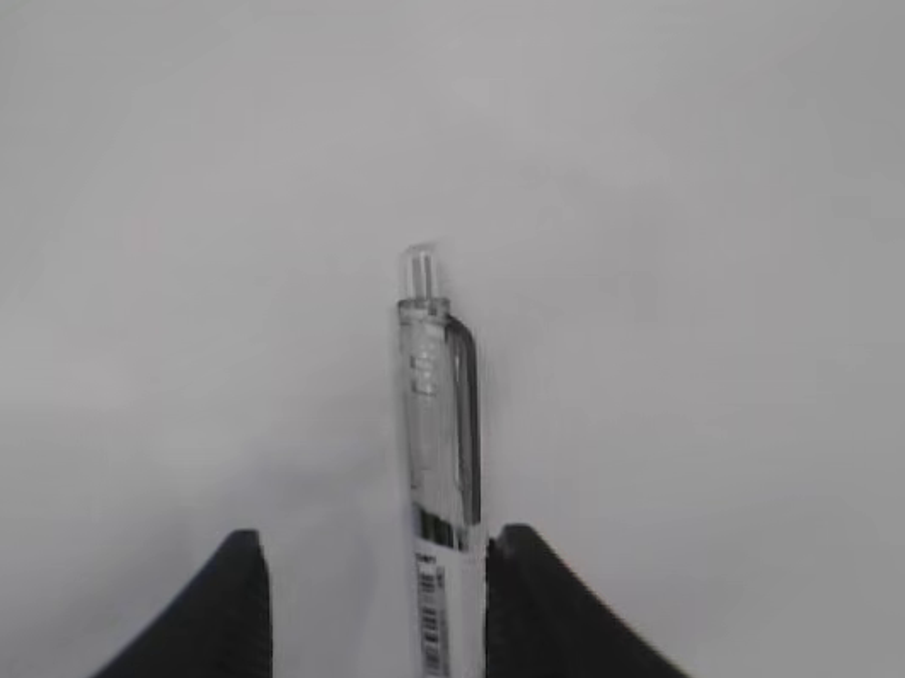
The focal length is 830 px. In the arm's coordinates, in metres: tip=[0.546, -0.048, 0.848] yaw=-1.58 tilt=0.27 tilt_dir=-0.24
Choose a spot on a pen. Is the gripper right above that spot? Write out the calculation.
Pen: pixel (438, 373)
Where the gripper would land: (351, 443)
Gap right in the picture ≈ 0.019 m
Gap up in the picture ≈ 0.016 m
Picture right, in the arm's axes = (cos(yaw), sin(yaw)) = (cos(-1.58), sin(-1.58)) = (-0.009, -1.000)
Picture up, in the arm's axes = (-sin(yaw), cos(yaw)) = (1.000, -0.009)
Move = gap right × picture right + gap up × picture up = 0.019 × (-0.009, -1.000) + 0.016 × (1.000, -0.009) = (0.016, -0.019) m
New position = tip + move = (0.546, -0.048) + (0.016, -0.019) = (0.562, -0.067) m
Distance to move = √(0.016² + (-0.019)²) = 0.025 m
Lined up (within 0.02 m)? 0.025 ≥ 0.02, so no
